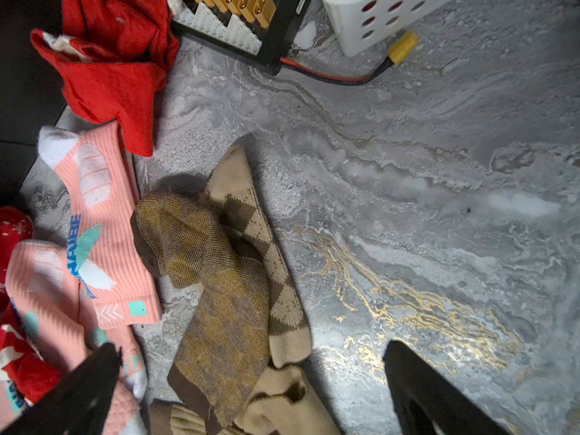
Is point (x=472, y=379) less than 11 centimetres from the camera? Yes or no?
no
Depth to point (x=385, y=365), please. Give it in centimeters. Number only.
10.6
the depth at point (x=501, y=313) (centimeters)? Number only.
19.1
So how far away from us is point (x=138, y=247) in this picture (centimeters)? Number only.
23.6
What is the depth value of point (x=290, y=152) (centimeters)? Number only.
22.0
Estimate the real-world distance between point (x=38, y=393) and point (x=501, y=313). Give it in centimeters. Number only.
39.6
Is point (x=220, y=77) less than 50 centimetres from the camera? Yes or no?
yes
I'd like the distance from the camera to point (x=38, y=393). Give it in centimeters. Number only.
24.4
